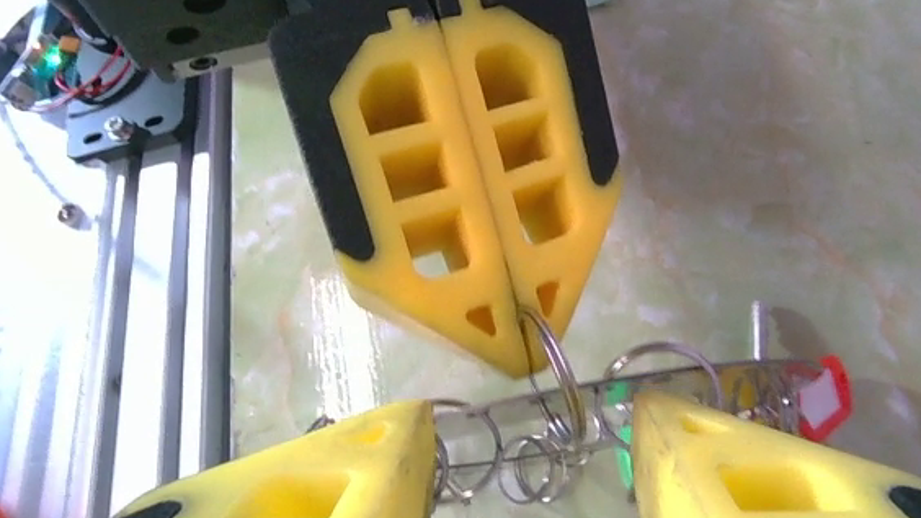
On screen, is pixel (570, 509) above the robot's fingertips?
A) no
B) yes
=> A)
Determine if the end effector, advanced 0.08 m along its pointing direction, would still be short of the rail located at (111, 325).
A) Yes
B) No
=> A)
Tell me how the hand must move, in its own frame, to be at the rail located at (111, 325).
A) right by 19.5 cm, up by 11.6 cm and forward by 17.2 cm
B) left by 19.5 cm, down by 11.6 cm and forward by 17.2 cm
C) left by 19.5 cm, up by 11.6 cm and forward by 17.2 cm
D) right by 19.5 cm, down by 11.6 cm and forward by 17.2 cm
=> B)
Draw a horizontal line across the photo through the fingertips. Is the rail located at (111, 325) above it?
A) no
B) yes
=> B)
